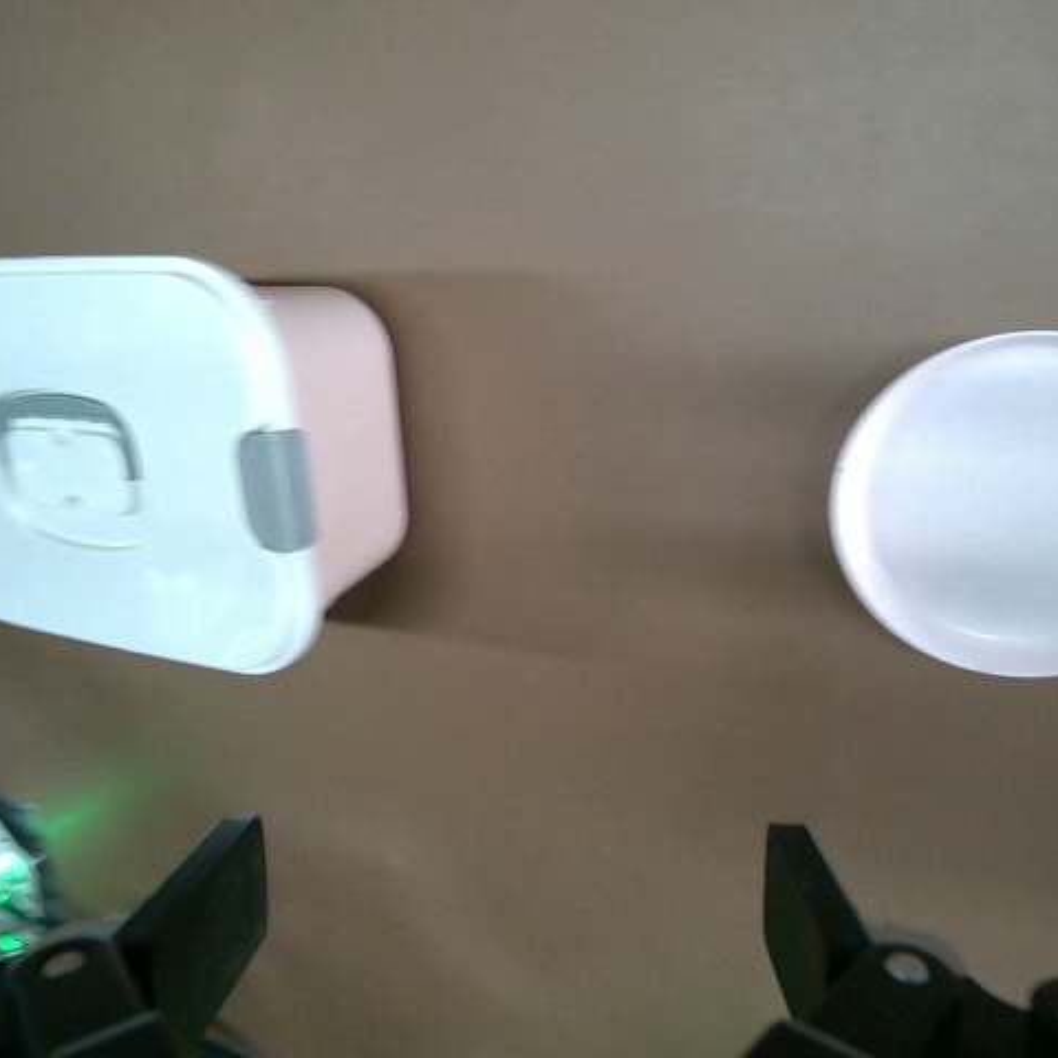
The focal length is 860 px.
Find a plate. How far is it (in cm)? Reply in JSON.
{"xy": [1039, 494], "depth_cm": 44.4}
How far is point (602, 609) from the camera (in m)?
0.572
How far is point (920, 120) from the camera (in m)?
0.415
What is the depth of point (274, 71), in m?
0.544
